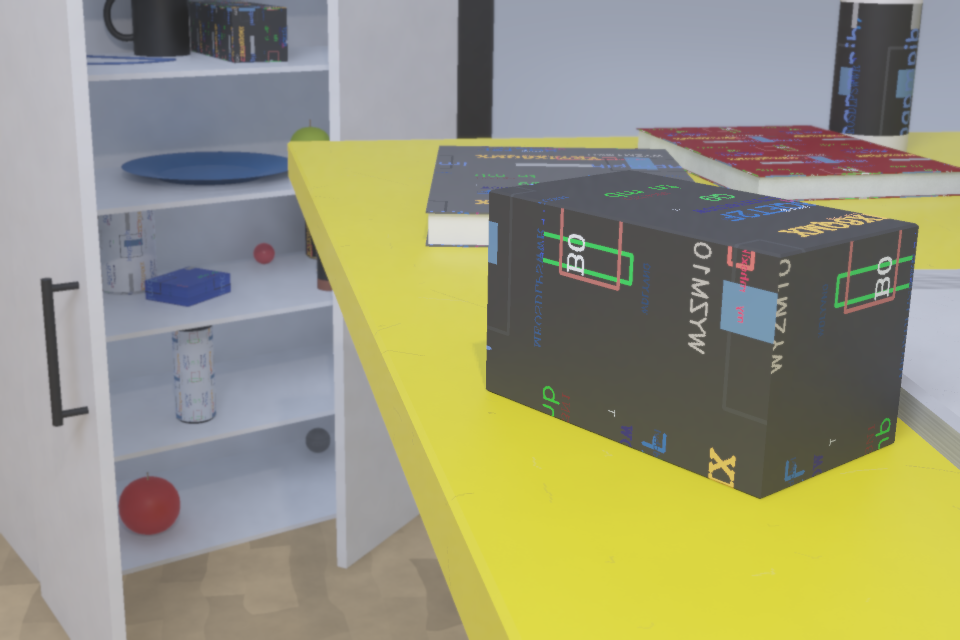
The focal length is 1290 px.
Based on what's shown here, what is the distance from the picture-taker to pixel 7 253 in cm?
151.3

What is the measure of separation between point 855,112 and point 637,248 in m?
0.67

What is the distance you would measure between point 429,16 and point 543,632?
1.44 m

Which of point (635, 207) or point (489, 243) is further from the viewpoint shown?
point (489, 243)

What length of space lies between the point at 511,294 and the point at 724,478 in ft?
0.33

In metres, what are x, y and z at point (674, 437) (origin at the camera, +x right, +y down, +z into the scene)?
(0.059, 0.036, 0.390)

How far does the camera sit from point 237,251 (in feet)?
6.34

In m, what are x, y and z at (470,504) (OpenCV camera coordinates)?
(-0.003, 0.052, 0.363)

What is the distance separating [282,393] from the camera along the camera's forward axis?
1.83 m

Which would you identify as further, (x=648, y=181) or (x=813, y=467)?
(x=648, y=181)

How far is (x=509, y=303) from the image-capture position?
1.435 ft

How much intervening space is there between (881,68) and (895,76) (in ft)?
0.04

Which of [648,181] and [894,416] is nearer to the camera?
[894,416]

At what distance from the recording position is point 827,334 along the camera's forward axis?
372mm

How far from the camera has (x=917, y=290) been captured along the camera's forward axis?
1.931ft

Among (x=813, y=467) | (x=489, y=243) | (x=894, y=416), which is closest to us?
(x=813, y=467)

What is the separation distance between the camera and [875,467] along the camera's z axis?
0.39m

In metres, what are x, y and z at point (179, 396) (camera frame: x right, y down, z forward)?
(-0.397, 0.101, 1.699)

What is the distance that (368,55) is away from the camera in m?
1.54

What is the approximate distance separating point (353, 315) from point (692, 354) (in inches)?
9.82

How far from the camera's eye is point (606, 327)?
404 mm

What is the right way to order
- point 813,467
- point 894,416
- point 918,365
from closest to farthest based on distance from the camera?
point 813,467
point 894,416
point 918,365

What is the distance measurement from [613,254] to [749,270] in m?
0.05
